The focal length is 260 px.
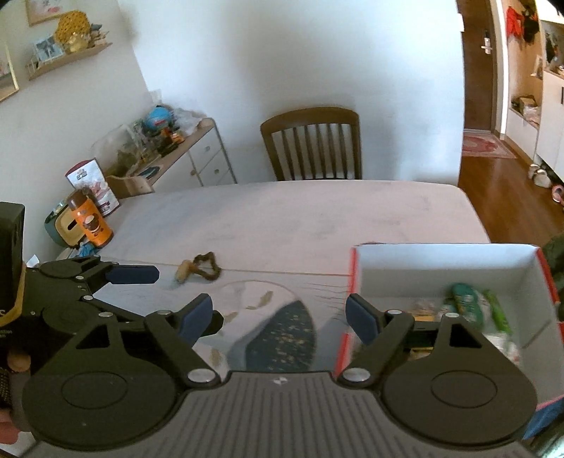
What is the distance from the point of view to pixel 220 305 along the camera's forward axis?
0.44 metres

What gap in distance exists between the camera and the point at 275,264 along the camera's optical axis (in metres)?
0.48

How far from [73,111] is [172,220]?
0.79m

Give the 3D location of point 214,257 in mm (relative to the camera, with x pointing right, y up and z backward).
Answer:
(-129, -45, -516)

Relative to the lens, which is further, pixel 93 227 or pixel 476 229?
pixel 93 227

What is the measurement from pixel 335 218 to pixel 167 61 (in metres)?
1.26

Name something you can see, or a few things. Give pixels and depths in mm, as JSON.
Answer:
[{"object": "red box", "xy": [443, 260], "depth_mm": 297}, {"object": "wooden chair", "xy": [311, 144], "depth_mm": 1199}, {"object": "pale tag", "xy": [184, 271], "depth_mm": 500}, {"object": "table", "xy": [300, 218], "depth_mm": 561}, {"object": "orange bottle", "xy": [90, 222], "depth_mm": 640}, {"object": "green packet", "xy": [465, 299], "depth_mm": 285}]

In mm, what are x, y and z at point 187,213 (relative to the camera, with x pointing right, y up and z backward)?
(-254, 60, -699)

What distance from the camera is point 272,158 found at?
122.9 centimetres

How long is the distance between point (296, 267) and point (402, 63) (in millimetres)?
1044

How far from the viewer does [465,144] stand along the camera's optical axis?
200.3 centimetres

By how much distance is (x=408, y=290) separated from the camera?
1.140 ft

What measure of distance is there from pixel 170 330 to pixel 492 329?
40.7cm

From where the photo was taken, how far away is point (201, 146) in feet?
3.94

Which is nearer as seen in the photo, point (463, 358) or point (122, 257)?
point (463, 358)

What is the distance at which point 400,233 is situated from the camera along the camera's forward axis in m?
0.46

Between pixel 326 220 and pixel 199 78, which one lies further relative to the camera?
pixel 199 78

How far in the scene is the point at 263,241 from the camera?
21.11 inches
